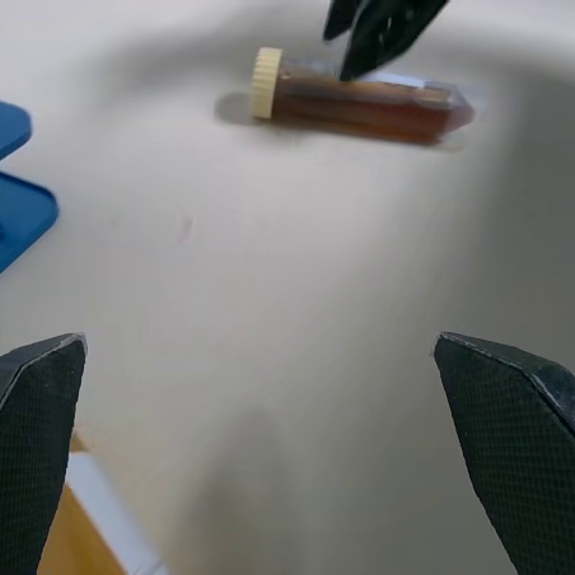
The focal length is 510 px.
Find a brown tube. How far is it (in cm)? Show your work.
Location: (297, 92)
Edges: (253, 80), (466, 124)
Apparent size = √((466 − 253)² + (124 − 80)²) = 217 px
Actual size ≈ 10.8 cm
Depth = focal length × actual size ÷ apparent size = 510 × 10.8 ÷ 217 = 25.4 cm
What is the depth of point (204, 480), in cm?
14.0
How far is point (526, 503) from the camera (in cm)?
7.2
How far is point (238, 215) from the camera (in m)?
0.21
